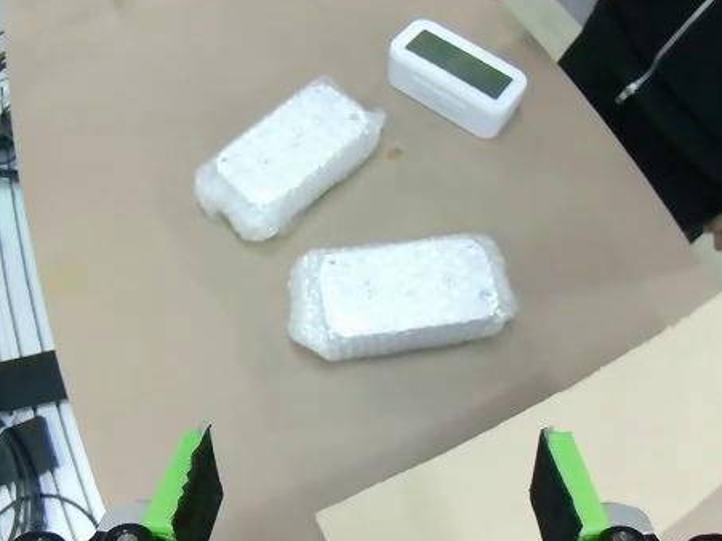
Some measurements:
<question>Estimate the distance between the camera and the bare white clock at pixel <457, 76>. Reply in plain English.</question>
<answer>The image puts the bare white clock at pixel <457, 76> at a depth of 54.3 cm.</answer>
<question>How much further from the lens than pixel <314, 336> is pixel <317, 84>? Reply in plain English.</question>
<answer>Along the optical axis, pixel <317, 84> is offset behind pixel <314, 336> by 9.5 cm.</answer>
<question>Please compute the straight-line distance between pixel <317, 84> and the bare white clock at pixel <457, 76>. Reply in plain English.</question>
<answer>A straight line from pixel <317, 84> to the bare white clock at pixel <457, 76> would be 13.7 cm long.</answer>
<question>please estimate depth for pixel <597, 437>
Reply in plain English.</question>
<answer>In camera coordinates, pixel <597, 437> has a depth of 33.8 cm.</answer>
<question>Estimate the distance that separates pixel <597, 437> and pixel <689, 352>. Reply in plain English.</question>
<answer>Measured point to point, pixel <597, 437> and pixel <689, 352> are 9.9 cm apart.</answer>
<question>In this photo, does pixel <457, 29> lie less than 30 cm from the point the shot was taken from?</question>
<answer>no</answer>
<question>If you measured from the camera, would pixel <497, 120> or pixel <689, 352> be closer? Reply in plain English.</question>
<answer>From the camera's viewpoint, the closer of pixel <497, 120> and pixel <689, 352> is pixel <689, 352>.</answer>
